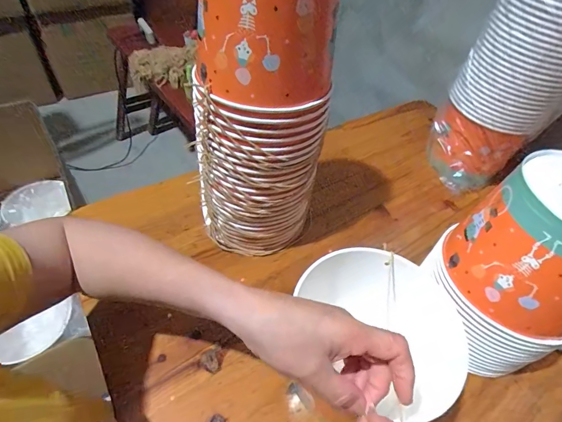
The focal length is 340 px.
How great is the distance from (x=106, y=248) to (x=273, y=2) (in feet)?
0.858

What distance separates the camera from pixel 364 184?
65.1 cm

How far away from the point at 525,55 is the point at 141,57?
1196mm

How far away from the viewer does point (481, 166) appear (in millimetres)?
631

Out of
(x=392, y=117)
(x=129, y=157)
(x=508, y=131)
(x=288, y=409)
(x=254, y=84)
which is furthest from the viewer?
(x=129, y=157)

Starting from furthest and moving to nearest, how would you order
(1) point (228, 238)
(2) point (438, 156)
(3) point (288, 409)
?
(2) point (438, 156) > (1) point (228, 238) > (3) point (288, 409)

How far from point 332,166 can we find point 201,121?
0.358 m

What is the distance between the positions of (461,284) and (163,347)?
13.94 inches

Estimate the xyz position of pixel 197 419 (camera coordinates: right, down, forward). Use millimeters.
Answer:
(-90, 225, 368)

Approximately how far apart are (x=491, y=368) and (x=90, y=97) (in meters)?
2.059

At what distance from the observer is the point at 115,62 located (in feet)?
5.107

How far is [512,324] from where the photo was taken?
350mm

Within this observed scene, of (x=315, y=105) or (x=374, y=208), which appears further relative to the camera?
(x=374, y=208)

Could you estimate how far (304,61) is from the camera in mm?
332

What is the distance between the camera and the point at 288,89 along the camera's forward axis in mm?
340

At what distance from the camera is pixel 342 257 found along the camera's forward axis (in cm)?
36.5

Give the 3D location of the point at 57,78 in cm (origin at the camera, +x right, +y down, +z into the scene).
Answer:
(-113.4, -67.1, 172.8)

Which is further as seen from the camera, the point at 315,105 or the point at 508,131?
the point at 508,131

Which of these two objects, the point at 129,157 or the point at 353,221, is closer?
the point at 353,221

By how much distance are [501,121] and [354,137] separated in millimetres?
270

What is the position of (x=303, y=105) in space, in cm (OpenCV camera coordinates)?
(2.4, -11.1, 35.9)

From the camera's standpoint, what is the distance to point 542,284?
313 mm

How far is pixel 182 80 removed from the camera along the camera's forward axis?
1.266 meters
